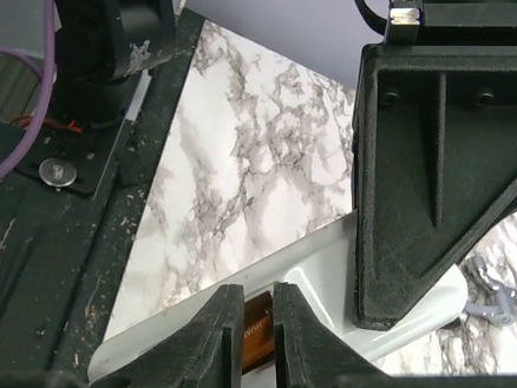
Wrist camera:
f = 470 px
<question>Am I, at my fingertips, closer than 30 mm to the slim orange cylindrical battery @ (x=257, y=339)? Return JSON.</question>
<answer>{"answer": true}</answer>
